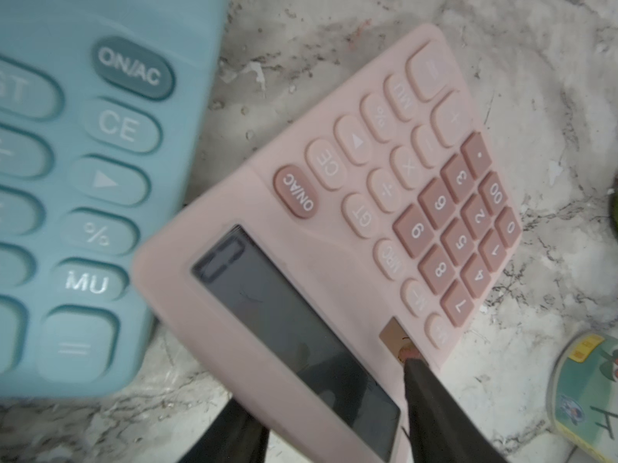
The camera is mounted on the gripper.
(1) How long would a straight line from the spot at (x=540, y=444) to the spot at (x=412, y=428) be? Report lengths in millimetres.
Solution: Approx. 211 mm
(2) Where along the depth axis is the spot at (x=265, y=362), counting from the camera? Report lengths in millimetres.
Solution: Approx. 67 mm
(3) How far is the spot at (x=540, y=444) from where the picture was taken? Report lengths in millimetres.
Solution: Approx. 187 mm
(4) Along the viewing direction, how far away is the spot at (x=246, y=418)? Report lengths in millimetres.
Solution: Approx. 73 mm
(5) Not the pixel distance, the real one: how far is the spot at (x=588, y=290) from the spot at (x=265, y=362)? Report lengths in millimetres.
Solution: Approx. 252 mm
